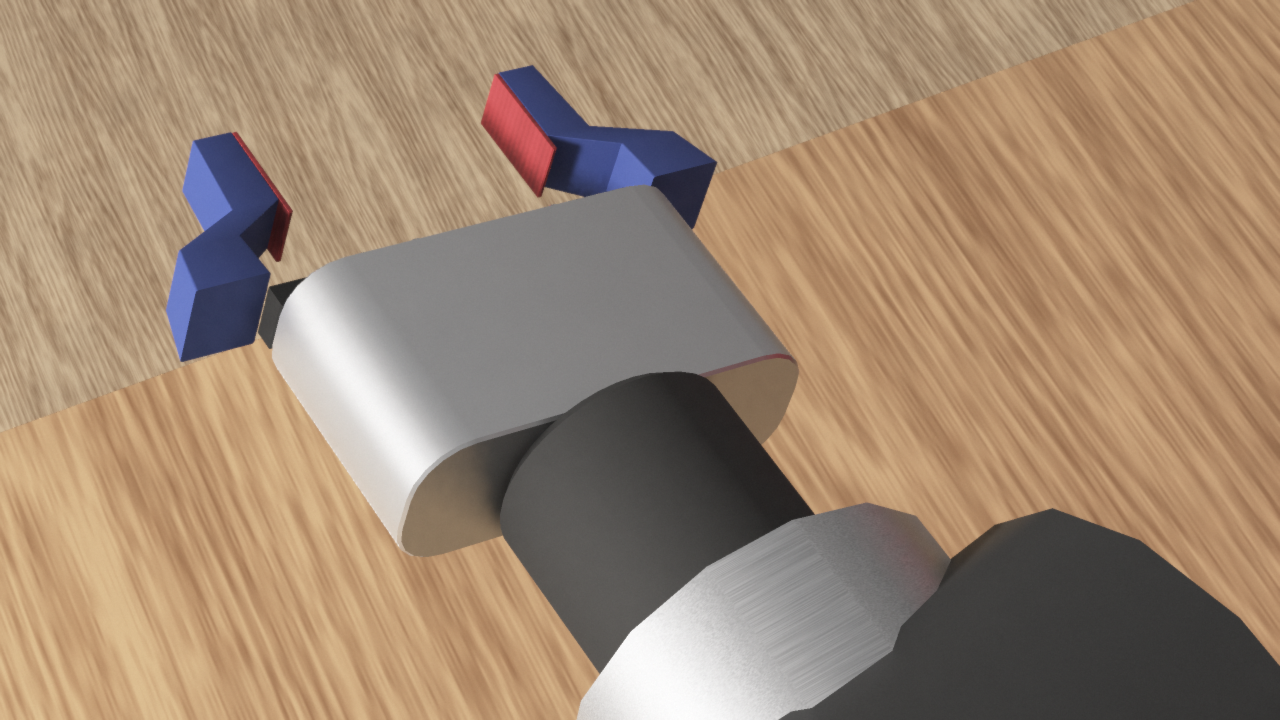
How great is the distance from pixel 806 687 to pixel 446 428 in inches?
3.79

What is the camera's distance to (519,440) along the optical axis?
680mm

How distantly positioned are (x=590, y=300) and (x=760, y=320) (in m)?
0.038

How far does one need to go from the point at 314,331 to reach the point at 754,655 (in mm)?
123

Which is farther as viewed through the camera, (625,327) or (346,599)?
(346,599)

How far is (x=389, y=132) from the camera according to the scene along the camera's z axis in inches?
95.77

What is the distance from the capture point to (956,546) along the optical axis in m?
1.132

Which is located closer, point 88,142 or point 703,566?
point 703,566

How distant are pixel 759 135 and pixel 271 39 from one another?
0.375 metres

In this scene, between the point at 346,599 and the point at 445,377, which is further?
the point at 346,599

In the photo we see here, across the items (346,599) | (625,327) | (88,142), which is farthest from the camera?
(88,142)

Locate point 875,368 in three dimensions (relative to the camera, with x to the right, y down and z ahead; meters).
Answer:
(0.081, 0.003, 1.185)

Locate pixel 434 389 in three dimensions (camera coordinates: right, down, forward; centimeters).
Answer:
(-4.1, 0.6, 67.9)

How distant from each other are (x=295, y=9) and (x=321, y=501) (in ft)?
4.593

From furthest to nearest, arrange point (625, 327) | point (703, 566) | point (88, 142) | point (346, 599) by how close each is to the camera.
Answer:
1. point (88, 142)
2. point (346, 599)
3. point (625, 327)
4. point (703, 566)

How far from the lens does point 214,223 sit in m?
0.724

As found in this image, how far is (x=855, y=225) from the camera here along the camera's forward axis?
4.036 feet

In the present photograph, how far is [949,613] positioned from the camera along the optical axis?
0.629m

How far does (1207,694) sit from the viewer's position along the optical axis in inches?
23.90

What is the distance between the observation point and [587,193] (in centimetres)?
76.8

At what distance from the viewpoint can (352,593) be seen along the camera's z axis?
113.9 cm

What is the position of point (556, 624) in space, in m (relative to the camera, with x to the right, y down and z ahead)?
(-0.027, 0.086, 1.124)

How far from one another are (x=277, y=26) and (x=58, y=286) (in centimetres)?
28.1
